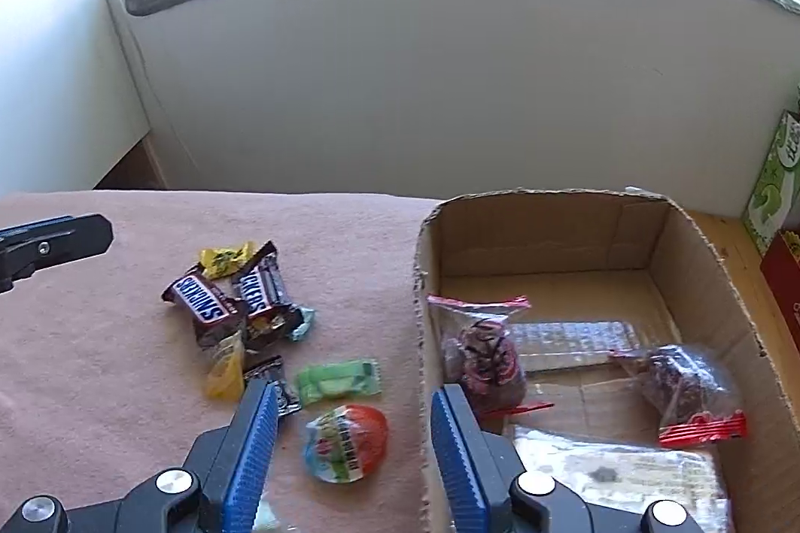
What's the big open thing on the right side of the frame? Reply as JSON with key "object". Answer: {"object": "cardboard box"}
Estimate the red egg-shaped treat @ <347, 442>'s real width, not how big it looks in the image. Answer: 0.041 meters
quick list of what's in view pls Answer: wrapped candies, egg-shaped treat, open box, plastic-wrapped snacks, pink cloth, gripper
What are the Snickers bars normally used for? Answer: They're eaten as a sweet snack.
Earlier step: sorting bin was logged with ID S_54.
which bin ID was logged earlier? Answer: S_54
